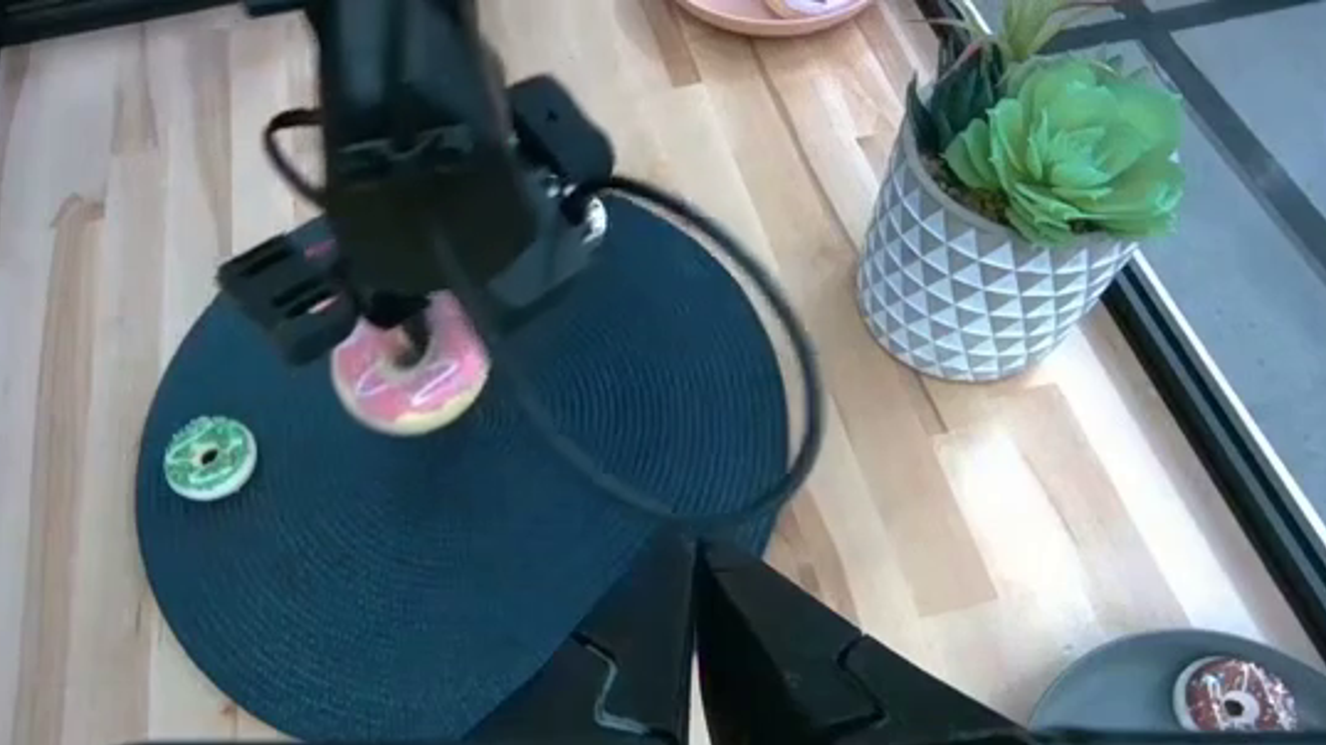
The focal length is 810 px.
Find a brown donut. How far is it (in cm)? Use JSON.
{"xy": [1233, 694], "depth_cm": 37.0}
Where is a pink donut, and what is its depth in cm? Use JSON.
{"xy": [398, 398], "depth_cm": 40.4}
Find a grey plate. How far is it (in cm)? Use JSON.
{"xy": [1112, 689], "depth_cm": 38.5}
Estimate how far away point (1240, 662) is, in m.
0.377
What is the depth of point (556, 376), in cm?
48.2
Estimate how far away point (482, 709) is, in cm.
39.9
